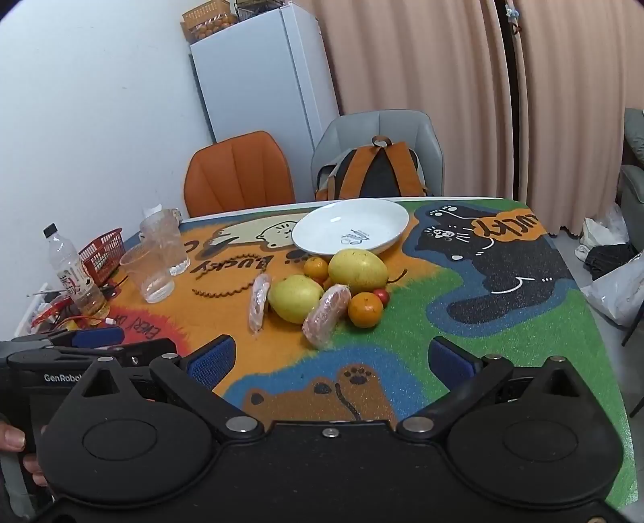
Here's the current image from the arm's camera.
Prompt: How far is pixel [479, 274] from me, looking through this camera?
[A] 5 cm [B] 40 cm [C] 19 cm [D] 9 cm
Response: B

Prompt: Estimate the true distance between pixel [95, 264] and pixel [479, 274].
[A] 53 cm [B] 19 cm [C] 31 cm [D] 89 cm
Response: D

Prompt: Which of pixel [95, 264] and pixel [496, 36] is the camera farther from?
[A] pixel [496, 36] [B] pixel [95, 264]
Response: A

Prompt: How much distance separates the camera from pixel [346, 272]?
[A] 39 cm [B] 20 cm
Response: A

